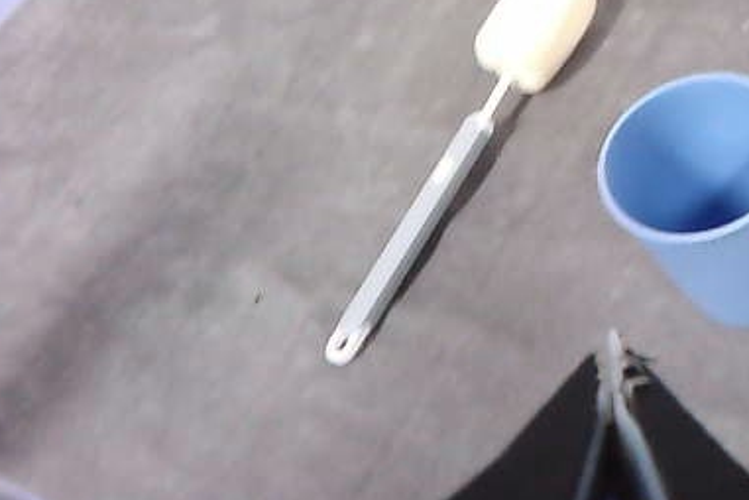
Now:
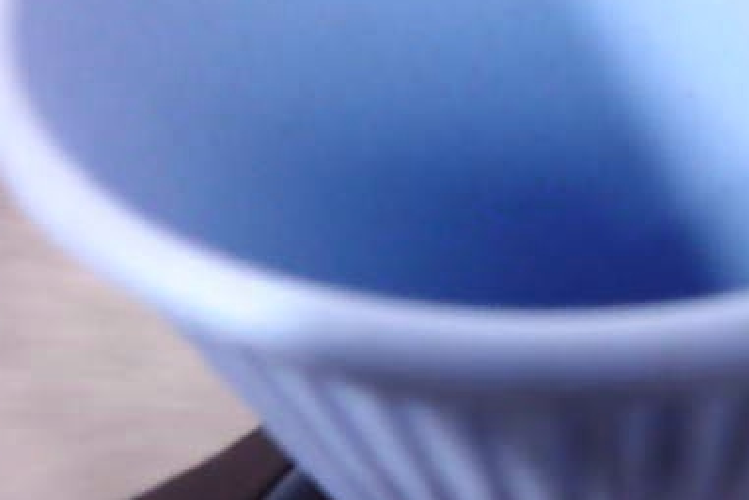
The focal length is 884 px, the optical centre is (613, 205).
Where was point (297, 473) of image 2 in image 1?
on the gripper
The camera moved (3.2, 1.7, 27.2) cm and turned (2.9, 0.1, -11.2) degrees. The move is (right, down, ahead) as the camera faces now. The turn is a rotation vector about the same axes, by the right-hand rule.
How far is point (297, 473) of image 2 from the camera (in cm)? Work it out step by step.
In image 1: it moves with the camera, so can't triangulate
Depth ≈ 9.4 cm
